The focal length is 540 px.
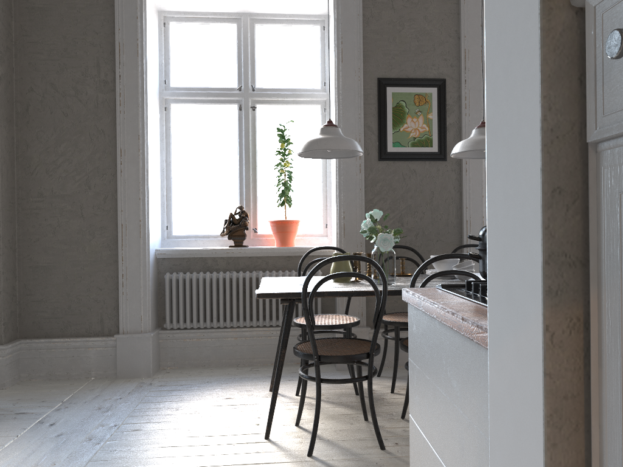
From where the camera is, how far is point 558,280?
2.02 ft

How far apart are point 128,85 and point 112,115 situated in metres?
0.24

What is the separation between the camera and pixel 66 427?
286 centimetres

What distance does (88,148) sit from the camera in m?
3.83

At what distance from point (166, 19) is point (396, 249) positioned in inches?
101

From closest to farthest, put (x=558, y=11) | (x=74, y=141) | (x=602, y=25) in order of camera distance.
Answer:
1. (x=602, y=25)
2. (x=558, y=11)
3. (x=74, y=141)

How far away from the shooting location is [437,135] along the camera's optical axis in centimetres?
405

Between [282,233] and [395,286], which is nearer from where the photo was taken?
[395,286]

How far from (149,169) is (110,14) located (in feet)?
3.72

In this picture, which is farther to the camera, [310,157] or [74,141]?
[74,141]

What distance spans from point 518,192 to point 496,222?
0.08 metres

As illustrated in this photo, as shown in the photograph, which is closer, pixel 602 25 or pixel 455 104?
pixel 602 25

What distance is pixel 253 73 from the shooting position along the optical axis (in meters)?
4.32

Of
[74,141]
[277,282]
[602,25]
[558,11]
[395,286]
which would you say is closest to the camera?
[602,25]

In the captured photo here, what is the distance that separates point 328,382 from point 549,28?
2.11 metres

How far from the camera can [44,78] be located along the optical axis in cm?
379

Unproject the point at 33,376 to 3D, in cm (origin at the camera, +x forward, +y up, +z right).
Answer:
(377, -100, -211)

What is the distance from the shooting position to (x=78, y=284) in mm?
3821

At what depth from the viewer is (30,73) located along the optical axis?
3787 millimetres

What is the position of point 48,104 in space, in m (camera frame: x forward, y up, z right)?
(3.80, 0.91, -2.01)

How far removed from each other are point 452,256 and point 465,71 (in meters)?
2.14

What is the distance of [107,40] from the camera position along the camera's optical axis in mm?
3836

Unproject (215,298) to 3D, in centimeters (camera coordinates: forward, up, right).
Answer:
(402, -48, -89)
